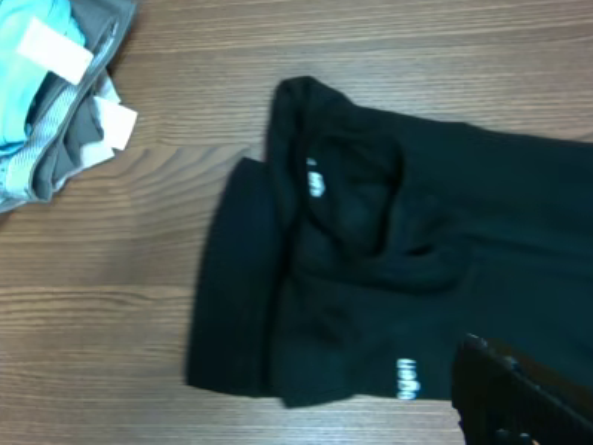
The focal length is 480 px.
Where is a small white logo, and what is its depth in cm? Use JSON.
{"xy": [409, 386], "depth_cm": 39.1}
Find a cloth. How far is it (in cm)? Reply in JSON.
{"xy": [415, 231], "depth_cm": 39.2}
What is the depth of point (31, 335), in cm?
43.0
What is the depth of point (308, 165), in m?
0.409
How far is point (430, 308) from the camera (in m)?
0.389
